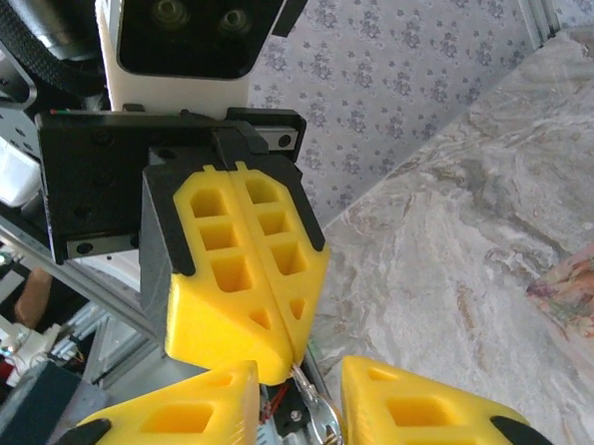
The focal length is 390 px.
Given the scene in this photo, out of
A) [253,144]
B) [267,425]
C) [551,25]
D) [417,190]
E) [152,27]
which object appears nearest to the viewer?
[152,27]

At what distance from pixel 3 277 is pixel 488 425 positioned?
3.075 feet

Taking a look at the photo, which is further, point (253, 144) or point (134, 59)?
point (253, 144)

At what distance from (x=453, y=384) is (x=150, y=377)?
2.040ft

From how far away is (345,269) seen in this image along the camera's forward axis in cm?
64.5

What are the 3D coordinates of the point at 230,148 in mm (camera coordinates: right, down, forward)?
(-22, -25, 130)

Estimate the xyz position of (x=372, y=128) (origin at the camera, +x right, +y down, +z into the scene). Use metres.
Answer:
(0.154, -0.192, 0.797)

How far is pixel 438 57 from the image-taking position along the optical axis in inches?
30.45

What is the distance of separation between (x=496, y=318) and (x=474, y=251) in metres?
0.107

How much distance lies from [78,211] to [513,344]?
42.2 cm

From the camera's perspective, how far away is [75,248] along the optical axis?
148 millimetres

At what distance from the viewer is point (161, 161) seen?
0.392 ft

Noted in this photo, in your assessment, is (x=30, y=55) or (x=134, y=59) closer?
(x=134, y=59)

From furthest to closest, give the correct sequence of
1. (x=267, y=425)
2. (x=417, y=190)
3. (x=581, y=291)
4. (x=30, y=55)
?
(x=417, y=190), (x=267, y=425), (x=581, y=291), (x=30, y=55)

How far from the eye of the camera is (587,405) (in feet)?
1.080

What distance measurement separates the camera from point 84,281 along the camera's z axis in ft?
2.479

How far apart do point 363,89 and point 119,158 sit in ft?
2.302

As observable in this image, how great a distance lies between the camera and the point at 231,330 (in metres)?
0.101

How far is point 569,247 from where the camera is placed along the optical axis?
0.434 metres

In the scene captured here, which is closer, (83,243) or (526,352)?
(83,243)

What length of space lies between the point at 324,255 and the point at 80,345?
1.353 metres

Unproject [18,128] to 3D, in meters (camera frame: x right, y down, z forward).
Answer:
(-0.156, -0.053, 0.216)

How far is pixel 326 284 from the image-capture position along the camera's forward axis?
650 mm
